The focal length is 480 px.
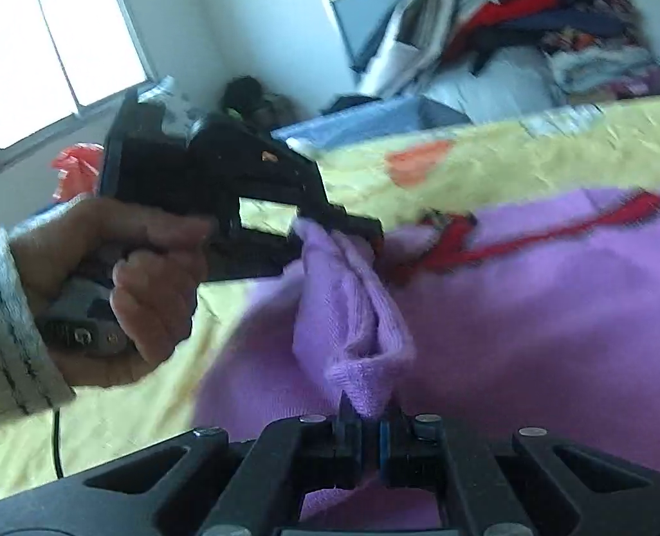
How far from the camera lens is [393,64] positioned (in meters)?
1.743

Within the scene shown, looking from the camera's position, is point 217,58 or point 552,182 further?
point 217,58

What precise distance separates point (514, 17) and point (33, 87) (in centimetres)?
226.2

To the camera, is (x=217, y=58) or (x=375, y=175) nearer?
(x=375, y=175)

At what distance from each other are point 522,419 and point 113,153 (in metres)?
0.261

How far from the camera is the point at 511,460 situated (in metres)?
0.080

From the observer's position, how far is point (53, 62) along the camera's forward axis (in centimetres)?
208.7

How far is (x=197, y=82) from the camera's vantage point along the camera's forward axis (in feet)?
9.191

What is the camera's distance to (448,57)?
1.727 m

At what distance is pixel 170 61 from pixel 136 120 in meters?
2.786

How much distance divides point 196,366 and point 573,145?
0.406 meters

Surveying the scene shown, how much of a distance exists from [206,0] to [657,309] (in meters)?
3.311

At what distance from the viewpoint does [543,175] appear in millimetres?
401

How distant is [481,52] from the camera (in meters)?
1.692

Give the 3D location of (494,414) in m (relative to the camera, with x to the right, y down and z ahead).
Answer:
(0.070, 0.063, 0.192)

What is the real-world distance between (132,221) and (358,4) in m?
2.453

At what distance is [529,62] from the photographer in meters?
1.634

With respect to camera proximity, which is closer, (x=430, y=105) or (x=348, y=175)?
(x=348, y=175)

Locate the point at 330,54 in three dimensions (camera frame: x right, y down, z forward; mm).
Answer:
(-12, -1219, 2572)

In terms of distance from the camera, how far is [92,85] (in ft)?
7.480

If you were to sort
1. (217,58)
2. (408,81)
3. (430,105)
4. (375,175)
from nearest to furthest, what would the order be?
(375,175) → (430,105) → (408,81) → (217,58)

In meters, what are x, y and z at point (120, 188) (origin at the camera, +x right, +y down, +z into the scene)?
(-0.124, -0.047, 0.264)

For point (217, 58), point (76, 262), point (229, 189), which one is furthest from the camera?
point (217, 58)
